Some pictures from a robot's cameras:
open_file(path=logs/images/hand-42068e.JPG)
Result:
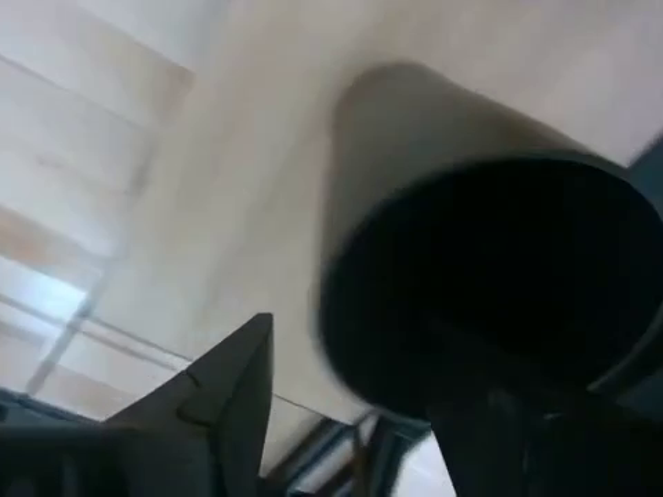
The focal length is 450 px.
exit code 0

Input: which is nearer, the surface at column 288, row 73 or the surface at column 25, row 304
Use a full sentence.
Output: It looks like the surface at column 288, row 73 is nearer.
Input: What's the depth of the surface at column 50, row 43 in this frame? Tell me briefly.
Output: It's roughly 0.222 m from the lens.
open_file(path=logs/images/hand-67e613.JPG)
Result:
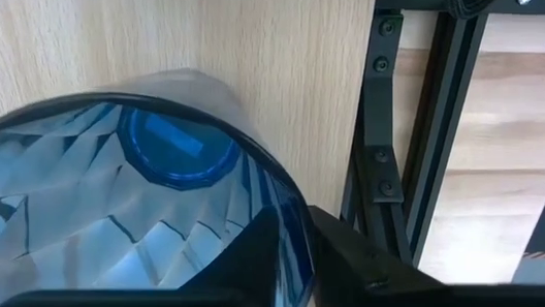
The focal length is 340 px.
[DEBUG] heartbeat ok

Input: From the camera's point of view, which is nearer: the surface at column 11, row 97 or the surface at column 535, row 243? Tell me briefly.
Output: The surface at column 11, row 97 sits closer.
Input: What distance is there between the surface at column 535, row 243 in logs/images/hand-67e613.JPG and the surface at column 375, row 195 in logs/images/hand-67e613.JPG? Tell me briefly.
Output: That's roughly 0.224 m.
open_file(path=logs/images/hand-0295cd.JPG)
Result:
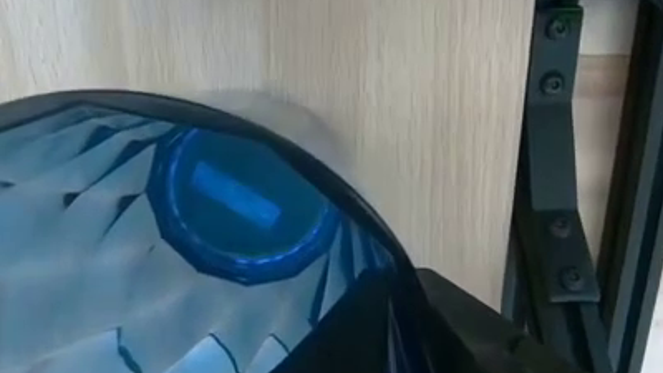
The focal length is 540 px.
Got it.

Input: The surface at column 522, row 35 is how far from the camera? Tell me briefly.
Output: The surface at column 522, row 35 sits about 0.177 m away.
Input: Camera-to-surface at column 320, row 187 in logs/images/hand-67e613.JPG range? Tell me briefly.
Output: I'd estimate 0.212 m.
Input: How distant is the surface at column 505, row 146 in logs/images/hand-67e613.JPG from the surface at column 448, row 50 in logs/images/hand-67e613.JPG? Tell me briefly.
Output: roughly 0.108 m
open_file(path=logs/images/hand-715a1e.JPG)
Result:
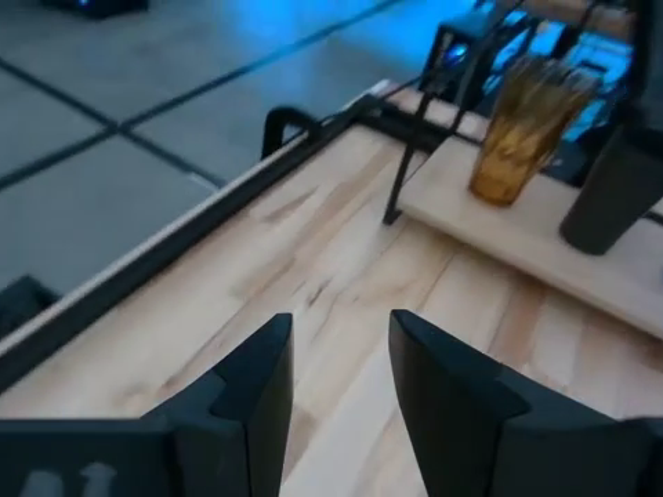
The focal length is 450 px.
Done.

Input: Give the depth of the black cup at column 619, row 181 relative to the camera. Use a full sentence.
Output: The black cup at column 619, row 181 sits about 0.480 m away.
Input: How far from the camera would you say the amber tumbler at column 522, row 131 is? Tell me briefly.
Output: Approximately 0.510 m.
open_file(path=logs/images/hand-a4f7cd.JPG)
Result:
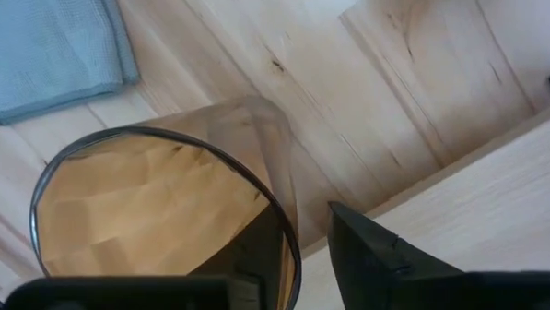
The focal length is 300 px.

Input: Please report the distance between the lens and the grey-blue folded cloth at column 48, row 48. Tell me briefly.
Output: 0.222 m, roughly.
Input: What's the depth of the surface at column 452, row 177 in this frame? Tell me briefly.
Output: 0.189 m from the camera.
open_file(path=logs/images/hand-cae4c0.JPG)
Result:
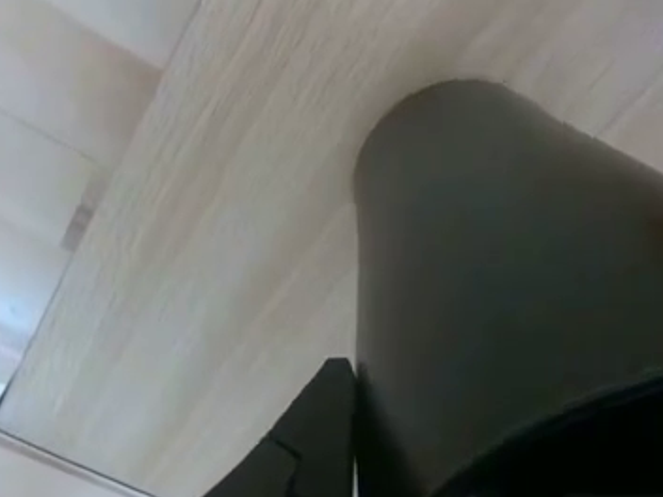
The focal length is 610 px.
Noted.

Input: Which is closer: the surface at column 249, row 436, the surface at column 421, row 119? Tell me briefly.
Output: The surface at column 421, row 119 sits closer.
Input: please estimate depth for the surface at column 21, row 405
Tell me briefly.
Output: Around 0.233 m.
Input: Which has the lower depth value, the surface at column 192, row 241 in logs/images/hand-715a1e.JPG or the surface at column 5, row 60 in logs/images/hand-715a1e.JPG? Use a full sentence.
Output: The surface at column 192, row 241 in logs/images/hand-715a1e.JPG is in front.
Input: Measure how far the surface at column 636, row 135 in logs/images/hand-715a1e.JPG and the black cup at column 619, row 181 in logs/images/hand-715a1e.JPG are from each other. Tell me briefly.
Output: They're about 0.061 m apart.
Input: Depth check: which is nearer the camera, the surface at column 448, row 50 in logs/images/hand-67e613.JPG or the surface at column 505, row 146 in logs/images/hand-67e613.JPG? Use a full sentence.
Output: The surface at column 448, row 50 in logs/images/hand-67e613.JPG is the nearer one.
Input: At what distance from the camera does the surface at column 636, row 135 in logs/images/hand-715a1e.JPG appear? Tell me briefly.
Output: I'd estimate 0.498 m.
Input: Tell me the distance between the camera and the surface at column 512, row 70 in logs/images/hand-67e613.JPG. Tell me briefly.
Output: 0.242 m, roughly.
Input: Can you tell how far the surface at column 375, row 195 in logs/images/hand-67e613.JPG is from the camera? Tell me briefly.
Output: Somewhere near 0.201 m.
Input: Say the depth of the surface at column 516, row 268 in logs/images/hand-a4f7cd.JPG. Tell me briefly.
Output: I'd say 0.204 m.
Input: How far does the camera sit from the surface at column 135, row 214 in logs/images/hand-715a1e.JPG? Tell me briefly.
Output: 1.710 m from the camera.
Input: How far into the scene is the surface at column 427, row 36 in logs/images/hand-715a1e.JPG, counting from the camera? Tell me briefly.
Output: Roughly 3.767 m.
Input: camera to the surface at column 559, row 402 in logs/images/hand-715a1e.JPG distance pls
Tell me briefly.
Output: Estimated at 0.064 m.
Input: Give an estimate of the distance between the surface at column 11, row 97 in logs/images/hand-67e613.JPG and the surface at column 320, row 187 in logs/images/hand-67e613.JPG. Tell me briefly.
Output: 0.178 m
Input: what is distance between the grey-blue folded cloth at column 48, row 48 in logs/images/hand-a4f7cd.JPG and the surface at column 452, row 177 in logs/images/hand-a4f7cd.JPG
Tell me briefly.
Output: Around 0.301 m, point to point.
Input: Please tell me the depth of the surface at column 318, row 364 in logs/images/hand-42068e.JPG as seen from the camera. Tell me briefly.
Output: 0.294 m from the camera.
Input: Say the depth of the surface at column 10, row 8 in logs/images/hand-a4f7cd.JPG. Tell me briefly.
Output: Roughly 0.217 m from the viewpoint.
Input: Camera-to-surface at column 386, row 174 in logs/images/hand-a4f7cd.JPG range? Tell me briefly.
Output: It's roughly 0.240 m from the lens.
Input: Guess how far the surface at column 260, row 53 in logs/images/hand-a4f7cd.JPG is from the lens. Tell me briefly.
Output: Around 0.222 m.
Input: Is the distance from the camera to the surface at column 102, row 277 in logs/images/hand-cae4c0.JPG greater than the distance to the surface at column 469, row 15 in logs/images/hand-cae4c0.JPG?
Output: Yes.
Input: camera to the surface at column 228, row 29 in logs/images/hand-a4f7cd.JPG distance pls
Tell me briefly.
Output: Somewhere near 0.220 m.
